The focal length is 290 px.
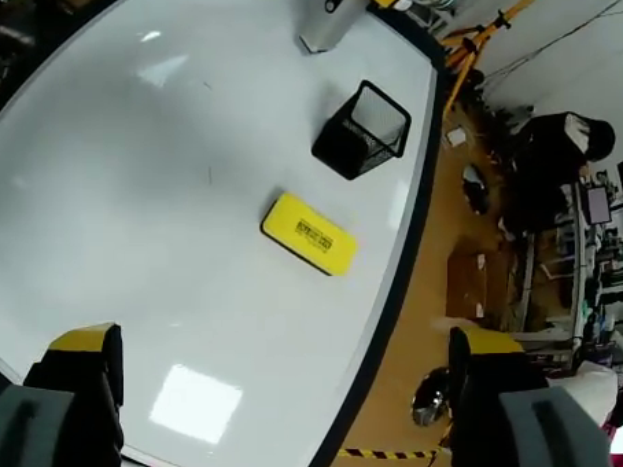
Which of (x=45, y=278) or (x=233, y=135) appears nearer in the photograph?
(x=45, y=278)

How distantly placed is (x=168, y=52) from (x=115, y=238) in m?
0.257

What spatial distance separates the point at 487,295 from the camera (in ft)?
4.612

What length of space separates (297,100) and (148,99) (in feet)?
0.660

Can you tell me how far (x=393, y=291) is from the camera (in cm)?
39.4

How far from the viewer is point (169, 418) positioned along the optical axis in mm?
241

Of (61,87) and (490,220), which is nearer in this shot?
(61,87)

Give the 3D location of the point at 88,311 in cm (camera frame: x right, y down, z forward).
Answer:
(-22.5, 8.7, 22.5)

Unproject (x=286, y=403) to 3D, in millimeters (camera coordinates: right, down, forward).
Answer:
(-25, 202, 301)

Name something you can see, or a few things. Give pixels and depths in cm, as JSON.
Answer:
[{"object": "holder", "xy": [361, 132], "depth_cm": 29.4}, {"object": "eraser", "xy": [309, 232], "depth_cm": 32.1}]

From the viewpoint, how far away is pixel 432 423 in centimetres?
138.5

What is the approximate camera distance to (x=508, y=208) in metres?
1.933

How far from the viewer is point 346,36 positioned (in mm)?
451

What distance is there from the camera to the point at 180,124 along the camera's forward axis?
298mm

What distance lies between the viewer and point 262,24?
0.375m

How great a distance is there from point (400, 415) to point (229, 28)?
5.632 feet

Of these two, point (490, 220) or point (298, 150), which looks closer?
point (298, 150)

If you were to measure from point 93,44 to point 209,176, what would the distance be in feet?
0.898
